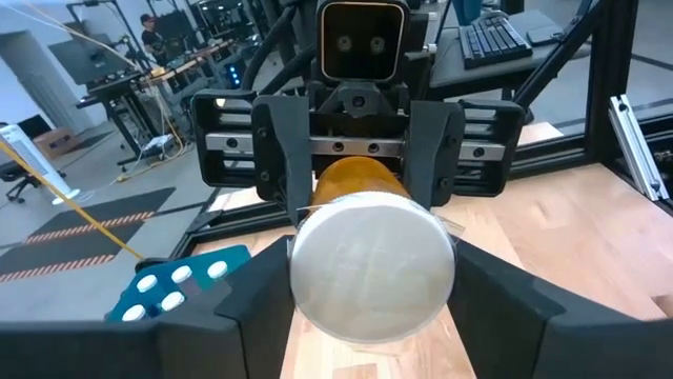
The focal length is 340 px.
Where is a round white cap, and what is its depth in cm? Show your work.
Location: (372, 258)
Edges: (290, 267), (454, 267)
Apparent size = 454 - 290 = 164 px
Real size ≈ 4.3 cm
Depth = focal length * real size / apparent size = 340 * 4.3 / 164 = 8.9 cm
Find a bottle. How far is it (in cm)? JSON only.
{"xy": [183, 278], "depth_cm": 48.1}
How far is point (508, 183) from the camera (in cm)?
54.9
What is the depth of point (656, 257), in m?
0.370
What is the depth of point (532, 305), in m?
0.063
